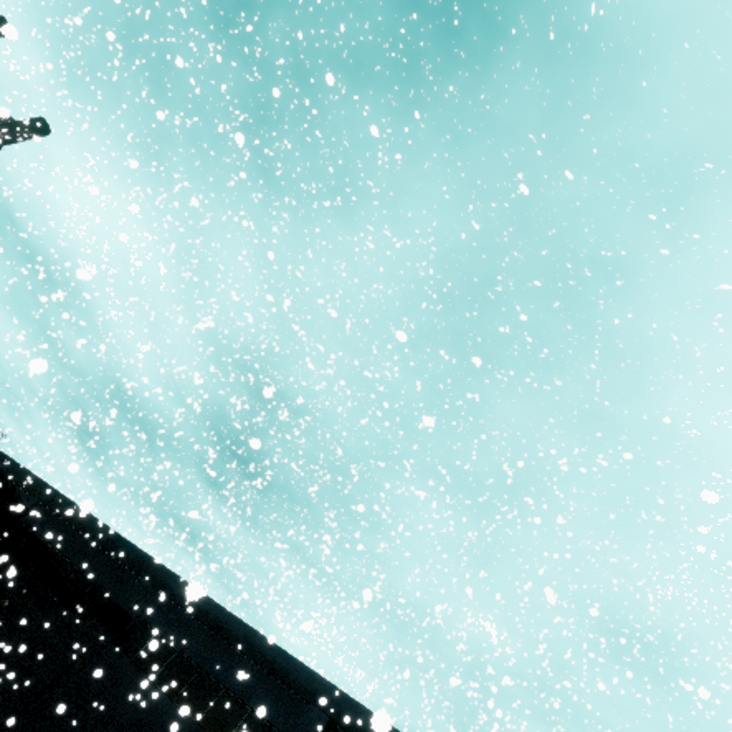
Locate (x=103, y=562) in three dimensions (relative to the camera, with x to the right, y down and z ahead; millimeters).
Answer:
(-13401, 9975, 28895)

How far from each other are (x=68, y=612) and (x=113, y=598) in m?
2.00

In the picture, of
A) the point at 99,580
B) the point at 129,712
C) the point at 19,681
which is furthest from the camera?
the point at 99,580

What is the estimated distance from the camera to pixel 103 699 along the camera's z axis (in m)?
23.3

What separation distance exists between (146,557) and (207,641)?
6.22m

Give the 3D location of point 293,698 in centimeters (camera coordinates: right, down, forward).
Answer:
(-276, 1302, 2224)

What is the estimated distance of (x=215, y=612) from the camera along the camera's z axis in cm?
2550

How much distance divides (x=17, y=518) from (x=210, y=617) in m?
9.33

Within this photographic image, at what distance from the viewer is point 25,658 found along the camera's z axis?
25221mm

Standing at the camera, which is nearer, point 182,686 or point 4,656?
point 182,686

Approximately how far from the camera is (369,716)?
21106 millimetres

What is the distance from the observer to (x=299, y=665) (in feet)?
75.5

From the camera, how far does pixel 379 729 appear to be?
3.25m

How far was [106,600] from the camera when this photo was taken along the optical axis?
1070 inches

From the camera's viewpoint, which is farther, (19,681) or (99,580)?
(99,580)

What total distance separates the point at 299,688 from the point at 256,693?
1.80m

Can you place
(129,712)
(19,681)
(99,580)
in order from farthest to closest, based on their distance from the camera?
(99,580), (19,681), (129,712)

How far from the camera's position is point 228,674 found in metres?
23.3

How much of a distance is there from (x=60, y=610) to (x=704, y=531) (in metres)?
29.7

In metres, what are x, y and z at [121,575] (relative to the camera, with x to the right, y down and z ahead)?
(-12.11, 10.35, 28.08)

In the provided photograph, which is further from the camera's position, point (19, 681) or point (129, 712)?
point (19, 681)

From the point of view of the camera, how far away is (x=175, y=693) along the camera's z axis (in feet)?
76.1

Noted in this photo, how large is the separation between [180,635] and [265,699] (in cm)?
518
